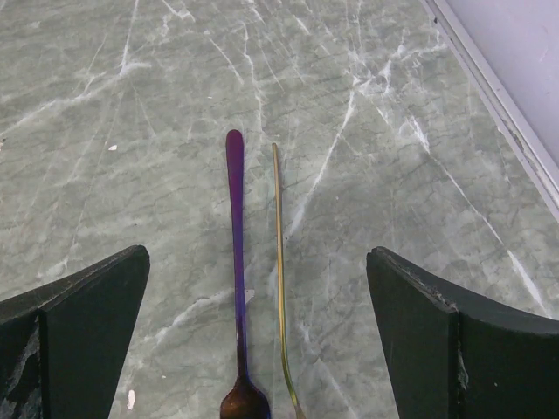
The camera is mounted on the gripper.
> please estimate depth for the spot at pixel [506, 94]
289 millimeters.
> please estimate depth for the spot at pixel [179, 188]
236 millimeters.
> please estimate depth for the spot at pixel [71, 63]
283 millimeters.
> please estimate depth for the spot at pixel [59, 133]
252 millimeters.
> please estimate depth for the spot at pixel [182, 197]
233 millimeters.
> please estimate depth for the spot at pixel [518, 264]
221 millimeters.
